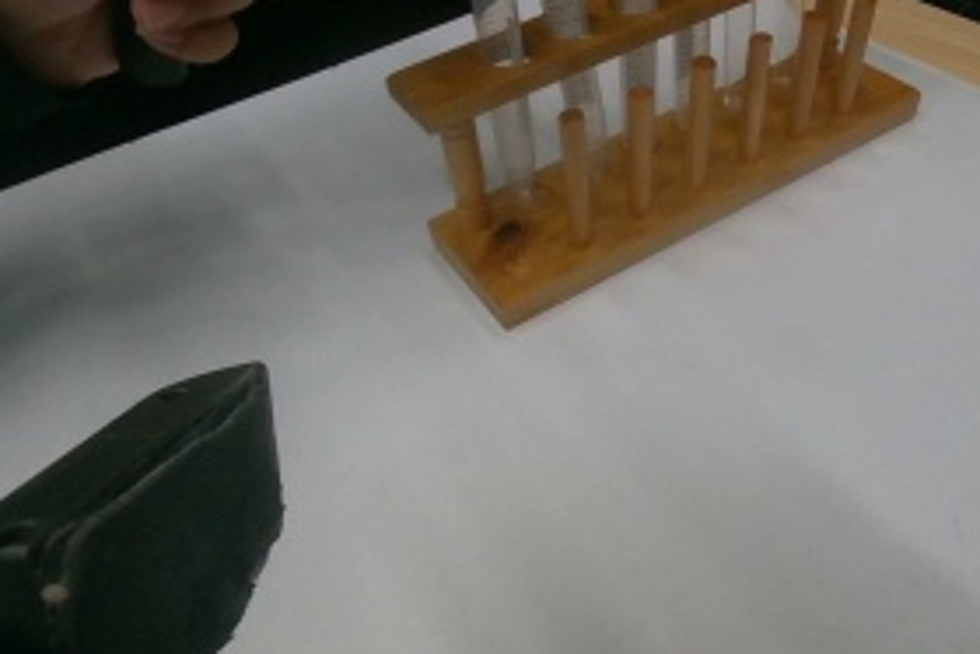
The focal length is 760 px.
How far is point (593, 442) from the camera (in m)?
0.27
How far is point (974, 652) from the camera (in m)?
0.21
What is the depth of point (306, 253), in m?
0.35
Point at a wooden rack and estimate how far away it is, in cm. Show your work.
Pixel: (530, 250)
Endpoints: (456, 197), (865, 42)
Size in pixels = sqrt((865 - 456)^2 + (197 - 42)^2) = 437 px
Actual size ≈ 19.2 cm
Depth = focal length * actual size / size in pixels = 760 * 19.2 / 437 = 33.4 cm
